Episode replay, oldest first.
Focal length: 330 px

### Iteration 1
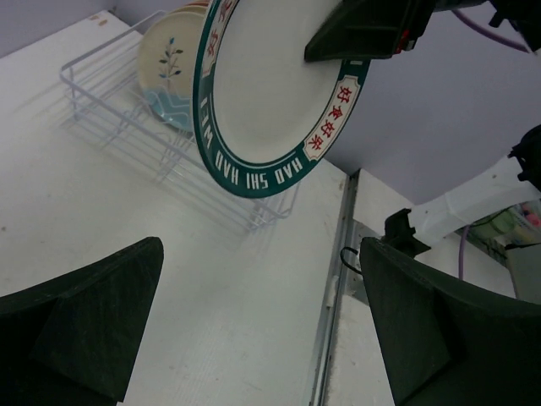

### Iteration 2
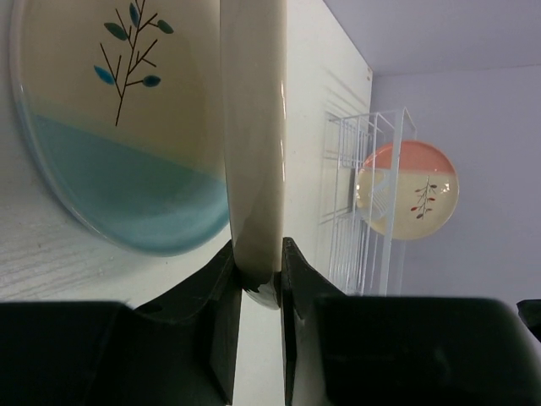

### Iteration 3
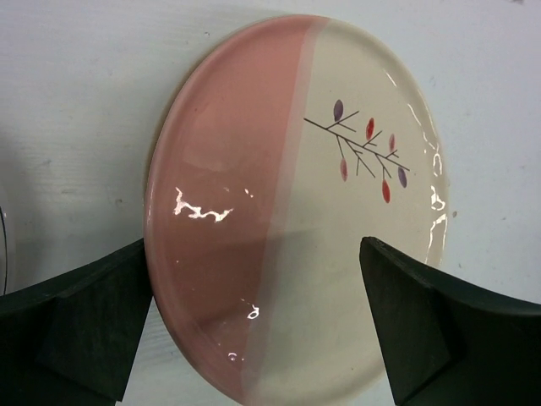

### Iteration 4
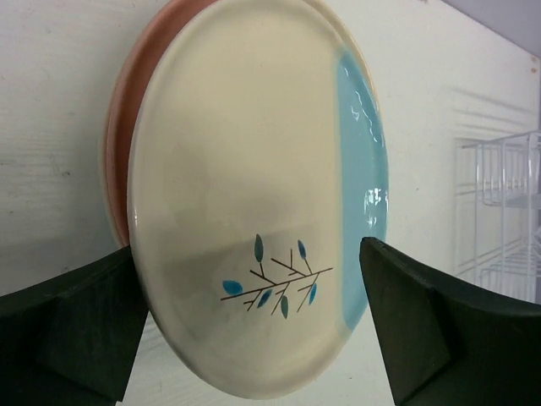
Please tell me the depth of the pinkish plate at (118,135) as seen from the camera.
Around 13.6 cm
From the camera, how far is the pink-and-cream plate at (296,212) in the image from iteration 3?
Around 17.5 cm
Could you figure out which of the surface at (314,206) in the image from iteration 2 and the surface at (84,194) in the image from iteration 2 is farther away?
The surface at (314,206) in the image from iteration 2
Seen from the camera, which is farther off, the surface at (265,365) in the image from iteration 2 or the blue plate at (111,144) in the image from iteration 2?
The surface at (265,365) in the image from iteration 2
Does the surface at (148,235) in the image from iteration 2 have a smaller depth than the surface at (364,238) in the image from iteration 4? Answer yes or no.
No
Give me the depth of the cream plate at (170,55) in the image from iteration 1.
Around 58.7 cm
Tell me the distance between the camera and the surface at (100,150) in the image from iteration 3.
Around 16.6 cm
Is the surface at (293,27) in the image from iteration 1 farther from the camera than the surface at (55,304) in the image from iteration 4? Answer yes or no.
Yes
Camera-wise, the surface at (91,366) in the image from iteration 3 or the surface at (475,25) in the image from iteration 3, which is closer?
The surface at (91,366) in the image from iteration 3
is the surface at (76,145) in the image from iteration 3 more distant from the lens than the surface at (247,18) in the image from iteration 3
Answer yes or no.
No
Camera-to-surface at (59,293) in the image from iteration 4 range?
Around 8.3 cm
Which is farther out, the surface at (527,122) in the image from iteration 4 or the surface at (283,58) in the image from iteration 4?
The surface at (527,122) in the image from iteration 4
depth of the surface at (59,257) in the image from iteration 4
Around 15.8 cm
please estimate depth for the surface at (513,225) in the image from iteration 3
Around 31.6 cm
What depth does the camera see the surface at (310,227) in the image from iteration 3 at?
Around 18.1 cm
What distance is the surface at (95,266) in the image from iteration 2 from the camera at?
Around 18.6 cm
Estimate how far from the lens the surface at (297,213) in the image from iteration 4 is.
Around 18.1 cm
